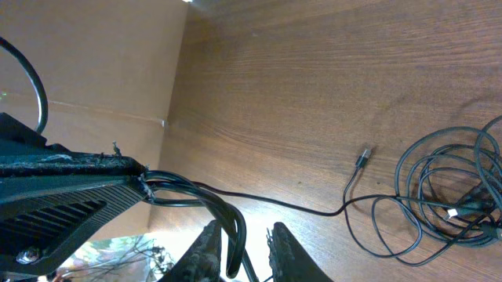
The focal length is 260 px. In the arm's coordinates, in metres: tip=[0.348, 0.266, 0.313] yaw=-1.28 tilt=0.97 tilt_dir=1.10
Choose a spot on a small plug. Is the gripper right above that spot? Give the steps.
Small plug: at (363, 157)
Going straight down, the gripper lands at: (434, 202)
Gap right in the image ~ -0.084 m
Gap up in the image ~ 0.062 m
Image right, in the arm's axes = (cos(yaw), sin(yaw)) = (cos(-1.28), sin(-1.28)) = (0.287, -0.958)
Image up, in the arm's axes = (-sin(yaw), cos(yaw)) = (0.958, 0.287)
Move = gap right * image right + gap up * image up = -0.084 * (0.287, -0.958) + 0.062 * (0.958, 0.287) = (0.035, 0.098) m
New position = tip + move = (0.348, 0.266) + (0.035, 0.098) = (0.383, 0.364) m
Distance to move = sqrt(0.035**2 + 0.098**2) = 0.104 m
Lined up (within 0.02 m)? 0.104 >= 0.02, so no
